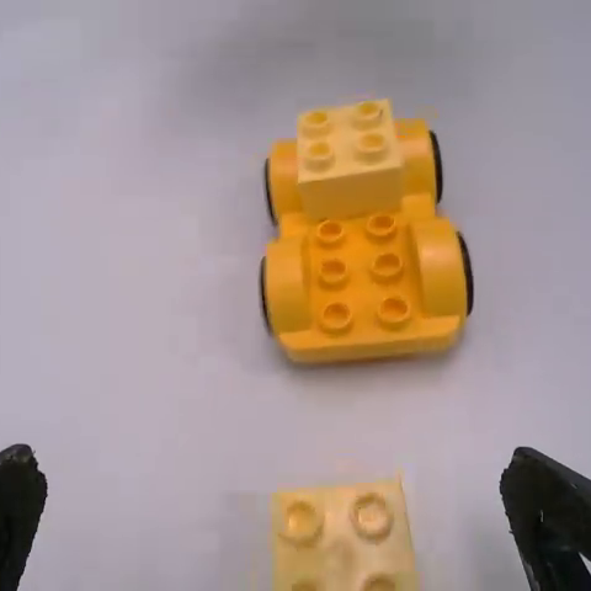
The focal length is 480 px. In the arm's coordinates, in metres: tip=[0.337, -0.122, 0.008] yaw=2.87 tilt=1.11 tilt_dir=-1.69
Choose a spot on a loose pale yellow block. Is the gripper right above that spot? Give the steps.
Loose pale yellow block: at (337, 542)
Where the gripper would land: (299, 502)
Error right in the picture ~ 0.009 m
Error up in the picture ~ -0.009 m
Picture right, in the arm's axes = (cos(yaw), sin(yaw)) = (cos(2.87), sin(2.87)) = (-0.963, 0.268)
Picture up, in the arm's axes = (-sin(yaw), cos(yaw)) = (-0.268, -0.963)
Move = error right * picture right + error up * picture up = 0.009 * (-0.963, 0.268) + (-0.009) * (-0.268, -0.963) = (-0.006, 0.011) m
New position = tip + move = (0.337, -0.122) + (-0.006, 0.011) = (0.331, -0.111) m
Distance to move = sqrt((-0.006)**2 + 0.011**2) = 0.013 m
Lined up (within 0.02 m)? 0.013 < 0.02, so yes
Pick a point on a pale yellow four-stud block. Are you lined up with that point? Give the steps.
Pale yellow four-stud block: at (352, 184)
Where the gripper would land: (299, 502)
Error right in the picture ~ 0.024 m
Error up in the picture ~ 0.088 m
Picture right, in the arm's axes = (cos(yaw), sin(yaw)) = (cos(2.87), sin(2.87)) = (-0.963, 0.268)
Picture up, in the arm's axes = (-sin(yaw), cos(yaw)) = (-0.268, -0.963)
Move = error right * picture right + error up * picture up = 0.024 * (-0.963, 0.268) + 0.088 * (-0.268, -0.963) = (-0.047, -0.078) m
New position = tip + move = (0.337, -0.122) + (-0.047, -0.078) = (0.290, -0.200) m
Distance to move = sqrt((-0.047)**2 + (-0.078)**2) = 0.091 m
Lined up (within 0.02 m)? 0.091 >= 0.02, so no
